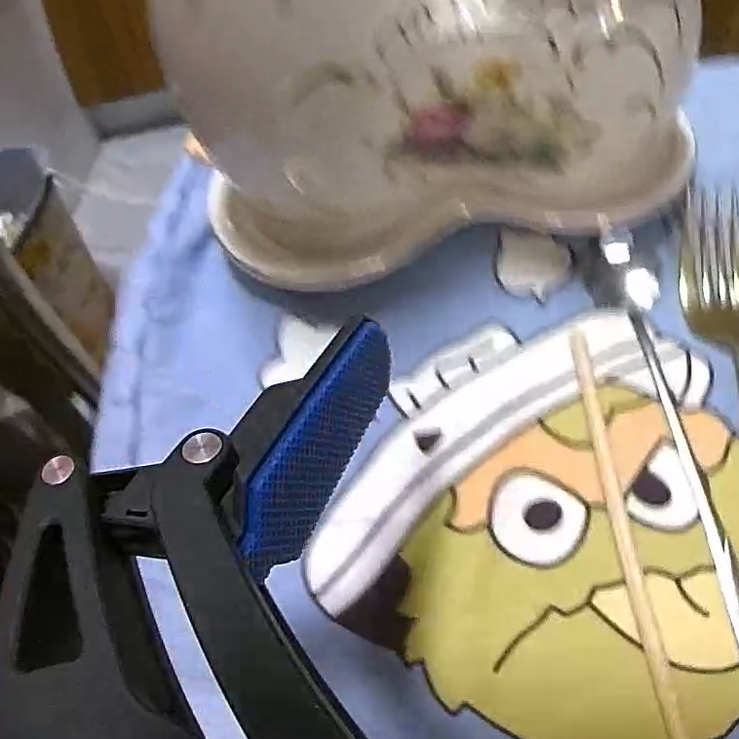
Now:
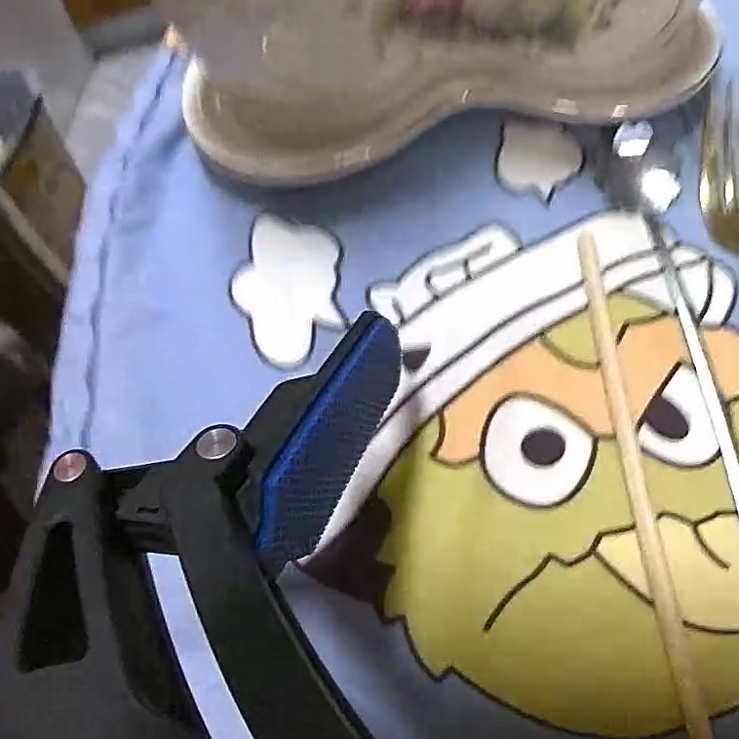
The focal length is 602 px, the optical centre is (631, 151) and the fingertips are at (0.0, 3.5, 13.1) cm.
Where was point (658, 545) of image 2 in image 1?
[645, 596]
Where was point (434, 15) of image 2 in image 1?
[436, 146]
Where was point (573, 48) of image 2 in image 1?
[559, 169]
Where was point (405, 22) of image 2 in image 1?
[411, 153]
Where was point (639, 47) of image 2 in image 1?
[618, 165]
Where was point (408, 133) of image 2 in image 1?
[415, 245]
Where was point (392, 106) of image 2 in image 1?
[402, 222]
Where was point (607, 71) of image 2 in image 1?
[591, 187]
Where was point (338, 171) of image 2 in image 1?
[355, 279]
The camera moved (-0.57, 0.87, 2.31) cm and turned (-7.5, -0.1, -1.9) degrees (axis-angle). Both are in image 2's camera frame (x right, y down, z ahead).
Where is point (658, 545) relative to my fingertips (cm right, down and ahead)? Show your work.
Match in image 1: (645, 596)
Lens distortion: too large to triangulate
Depth by eye: about 11.7 cm
Right of the camera: about 0.6 cm
Down from the camera: about 9.1 cm
From the fingertips = (right, down, depth) - fingertips = (0.6, 9.1, 11.7) - (0.0, 3.5, 13.1) = (0.6, 5.6, -1.4) cm
Between the fingers? no
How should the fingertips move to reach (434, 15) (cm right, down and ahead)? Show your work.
Match in image 1: (436, 146)
Lens distortion: too large to triangulate
Depth by eye: about 14.3 cm
Right of the camera: about -5.0 cm
Down from the camera: about -3.4 cm
From the fingertips = (right, down, depth) - fingertips = (-5.0, -3.4, 14.3) - (0.0, 3.5, 13.1) = (-5.0, -6.9, 1.2) cm
Between the fingers? no
